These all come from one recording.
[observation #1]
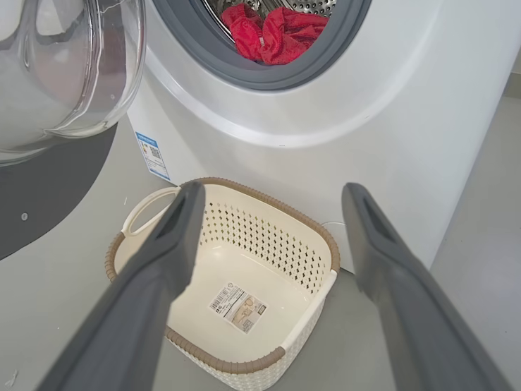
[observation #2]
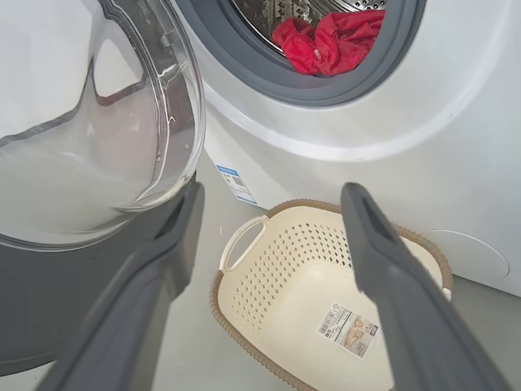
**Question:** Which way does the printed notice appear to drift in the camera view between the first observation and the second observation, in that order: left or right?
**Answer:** right

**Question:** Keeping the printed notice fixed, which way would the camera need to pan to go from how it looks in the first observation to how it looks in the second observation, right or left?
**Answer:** left

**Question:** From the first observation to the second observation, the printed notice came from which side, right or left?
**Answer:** left

